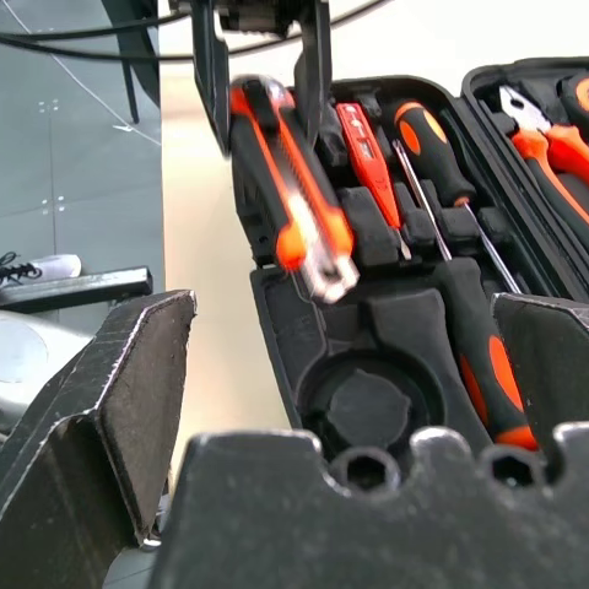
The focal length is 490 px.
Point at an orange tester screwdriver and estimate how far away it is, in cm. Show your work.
Position in the image: (313, 248)
Opposite edges: (262, 201), (324, 174)
Apparent span = √((324 − 262)² + (201 − 174)²) = 68 px
Physical span ≈ 3.2 cm
Distance from the camera = focal length × physical span / apparent span = 490 × 3.2 / 68 = 23.1 cm
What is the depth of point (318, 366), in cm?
20.4
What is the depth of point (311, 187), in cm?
21.8
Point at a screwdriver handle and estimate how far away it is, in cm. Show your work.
Position in the image: (431, 152)
Opposite edges: (413, 164), (449, 145)
Apparent span = √((449 − 413)² + (164 − 145)²) = 41 px
Physical span ≈ 2.3 cm
Distance from the camera = focal length × physical span / apparent span = 490 × 2.3 / 41 = 27.5 cm
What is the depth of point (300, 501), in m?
0.044
